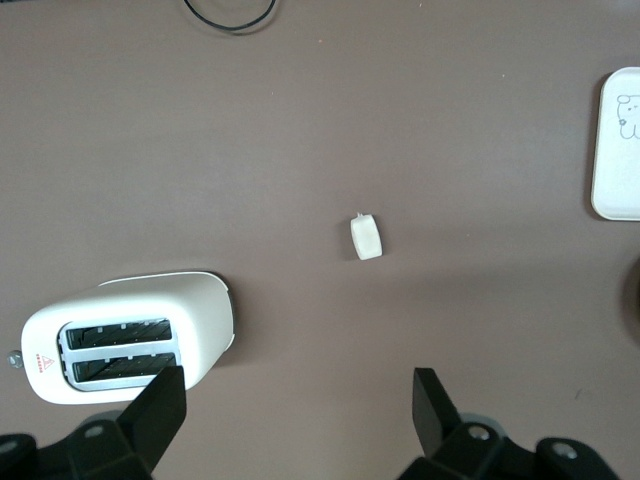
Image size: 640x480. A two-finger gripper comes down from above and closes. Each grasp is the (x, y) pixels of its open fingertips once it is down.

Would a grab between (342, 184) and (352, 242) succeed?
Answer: No

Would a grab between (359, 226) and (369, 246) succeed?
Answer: No

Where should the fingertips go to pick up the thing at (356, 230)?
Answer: [[346, 240], [382, 231]]

